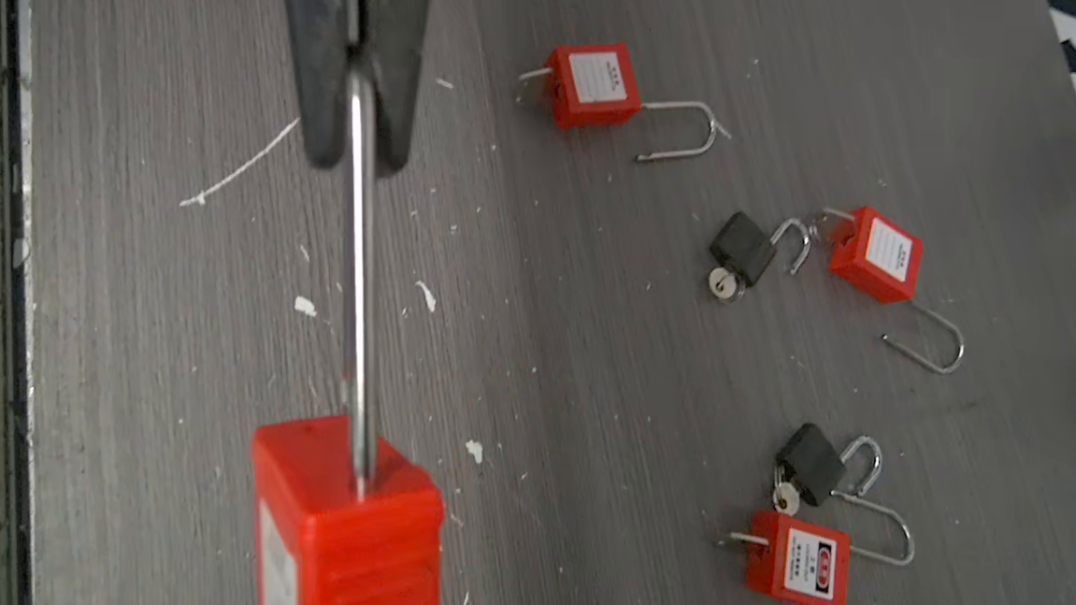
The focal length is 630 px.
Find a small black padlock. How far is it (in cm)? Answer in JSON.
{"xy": [741, 248], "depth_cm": 36.1}
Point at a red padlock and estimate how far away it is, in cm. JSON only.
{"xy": [349, 555], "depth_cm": 8.1}
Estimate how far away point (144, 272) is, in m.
0.289
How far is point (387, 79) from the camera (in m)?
0.086
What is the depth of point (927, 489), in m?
0.375
